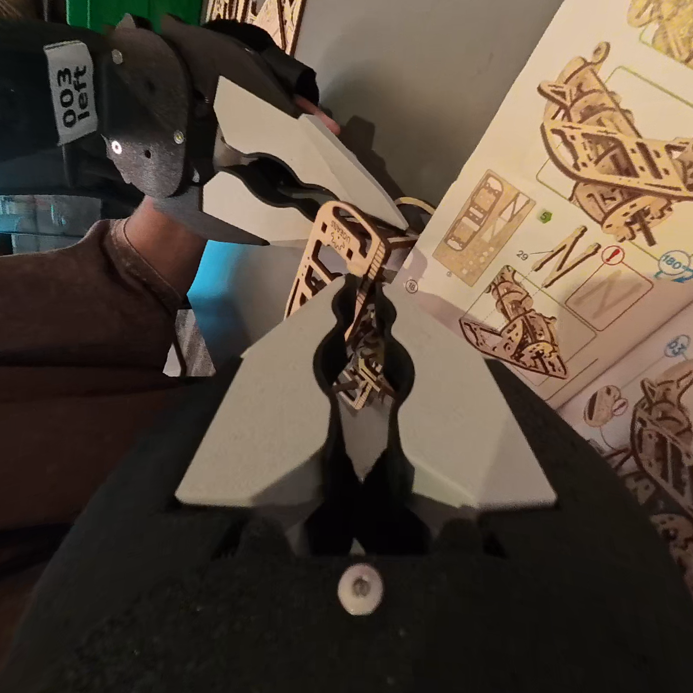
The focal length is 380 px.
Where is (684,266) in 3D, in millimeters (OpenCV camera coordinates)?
(105, -25, 112)

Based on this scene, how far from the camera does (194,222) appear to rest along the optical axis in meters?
0.208

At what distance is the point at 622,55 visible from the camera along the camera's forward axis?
10.1cm

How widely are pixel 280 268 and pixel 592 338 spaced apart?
250mm

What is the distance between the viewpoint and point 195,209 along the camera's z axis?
203mm

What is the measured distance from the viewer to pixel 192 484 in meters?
0.070

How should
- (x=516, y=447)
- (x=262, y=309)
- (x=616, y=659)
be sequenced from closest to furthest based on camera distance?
(x=616, y=659) < (x=516, y=447) < (x=262, y=309)

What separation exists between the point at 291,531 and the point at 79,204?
5.013 m

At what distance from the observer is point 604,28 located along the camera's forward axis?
4.01 inches

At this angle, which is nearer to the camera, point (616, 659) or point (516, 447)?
point (616, 659)

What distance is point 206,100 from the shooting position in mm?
174

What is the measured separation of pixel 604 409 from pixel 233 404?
0.113 m

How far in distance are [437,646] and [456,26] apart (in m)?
0.228

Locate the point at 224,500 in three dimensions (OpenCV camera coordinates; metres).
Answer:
(-0.020, 0.025, 0.067)

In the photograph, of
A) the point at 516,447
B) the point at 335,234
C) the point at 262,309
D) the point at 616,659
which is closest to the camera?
the point at 616,659

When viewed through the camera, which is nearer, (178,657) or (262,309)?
(178,657)

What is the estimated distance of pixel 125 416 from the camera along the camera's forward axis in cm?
40.0

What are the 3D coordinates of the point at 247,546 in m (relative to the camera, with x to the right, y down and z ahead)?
(-0.015, 0.030, 0.060)

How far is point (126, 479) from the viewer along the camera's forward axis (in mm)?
71

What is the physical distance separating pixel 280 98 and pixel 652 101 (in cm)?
13.2

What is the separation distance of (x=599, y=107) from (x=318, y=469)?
0.435 ft

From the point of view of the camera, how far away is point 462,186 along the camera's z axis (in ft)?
0.478
